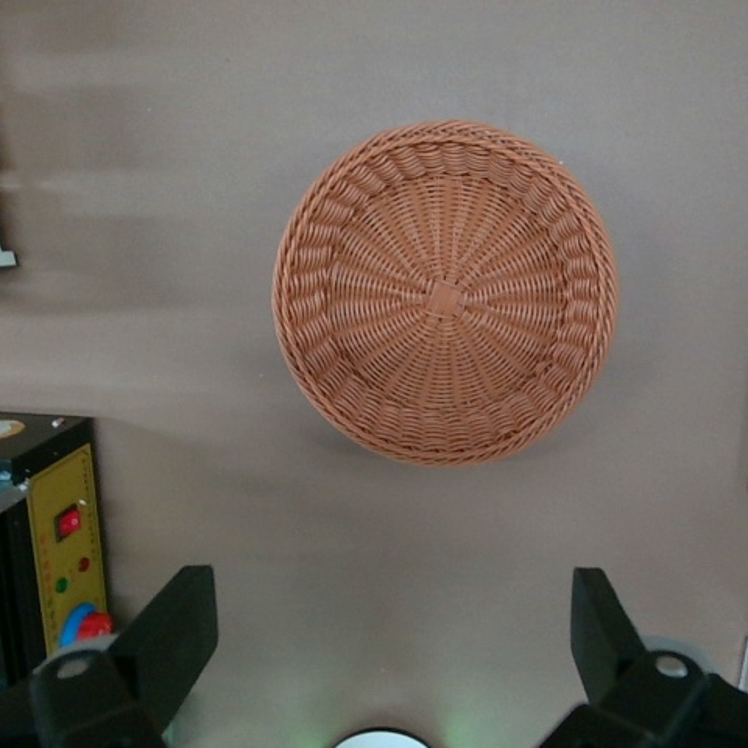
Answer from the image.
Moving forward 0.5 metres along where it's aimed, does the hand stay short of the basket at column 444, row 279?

Nope

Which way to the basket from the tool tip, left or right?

right

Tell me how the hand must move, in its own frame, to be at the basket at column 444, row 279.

0.015 metres to the right, then 0.080 metres up, then 0.406 metres forward

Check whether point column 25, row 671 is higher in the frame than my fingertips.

Nope

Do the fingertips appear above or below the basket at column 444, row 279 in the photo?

Below

